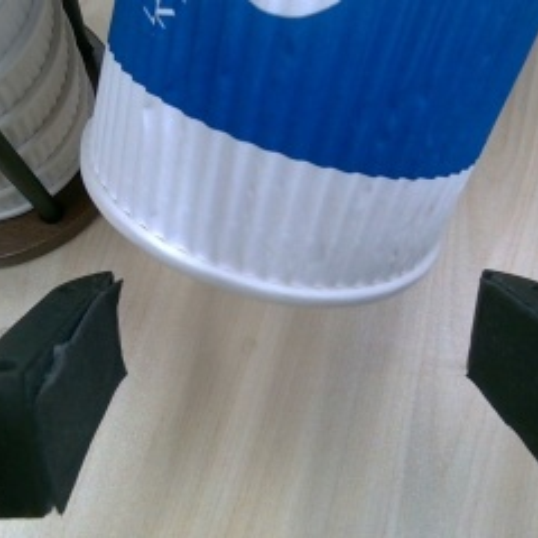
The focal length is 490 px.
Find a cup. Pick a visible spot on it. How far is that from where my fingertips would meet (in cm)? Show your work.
Where the fingertips would meet: at (290, 301), depth ≈ 11.4 cm
Cup: at (301, 144), depth ≈ 6.5 cm
Ahead = object depth - fingertip depth = 6.5 - 11.4 = -4.9 cm
Right of the fingertips ≈ -0.3 cm
Down from the fingertips ≈ -2.4 cm
Straight-line distance = √(ahead² + right² + down²) = √((-4.9)² + (-0.3)² + (-2.4)²) = 5.5 cm
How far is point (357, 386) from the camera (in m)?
0.178
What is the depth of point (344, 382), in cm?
17.8
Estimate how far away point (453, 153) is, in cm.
7.2
